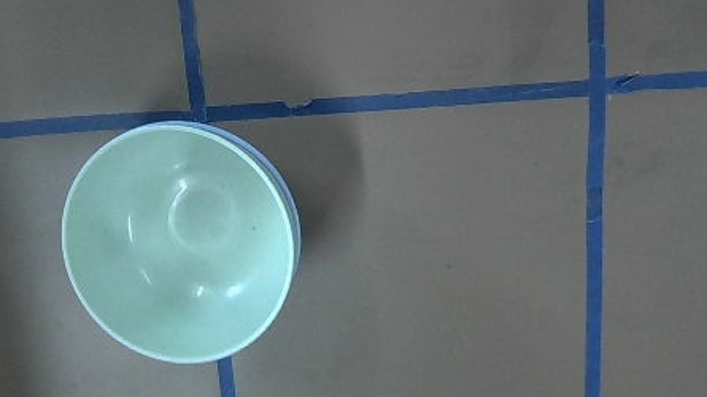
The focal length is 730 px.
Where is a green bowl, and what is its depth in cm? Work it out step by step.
Pixel: (180, 221)
Endpoints: (62, 242), (299, 242)
Apparent span = 299 - 62 = 237 px
Real span: about 13.7 cm
Depth = focal length * real span / apparent span = 730 * 13.7 / 237 = 42.2 cm
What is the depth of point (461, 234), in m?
0.470
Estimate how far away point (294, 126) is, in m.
0.459
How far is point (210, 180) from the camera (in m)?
0.453
